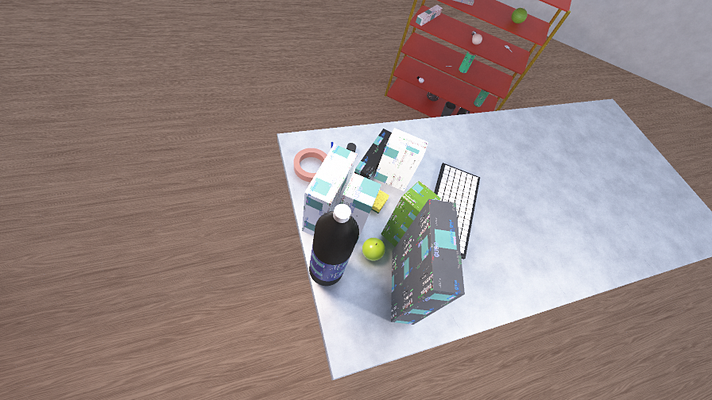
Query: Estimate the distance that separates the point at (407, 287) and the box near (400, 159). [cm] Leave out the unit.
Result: 35.5
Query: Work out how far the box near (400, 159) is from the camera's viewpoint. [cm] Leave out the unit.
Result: 91.0
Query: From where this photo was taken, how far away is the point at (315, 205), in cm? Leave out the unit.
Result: 75.3
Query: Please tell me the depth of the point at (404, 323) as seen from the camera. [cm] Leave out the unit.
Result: 81.4
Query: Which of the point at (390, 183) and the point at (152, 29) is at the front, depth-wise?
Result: point at (390, 183)
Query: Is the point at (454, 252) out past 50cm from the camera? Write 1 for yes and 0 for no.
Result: 1
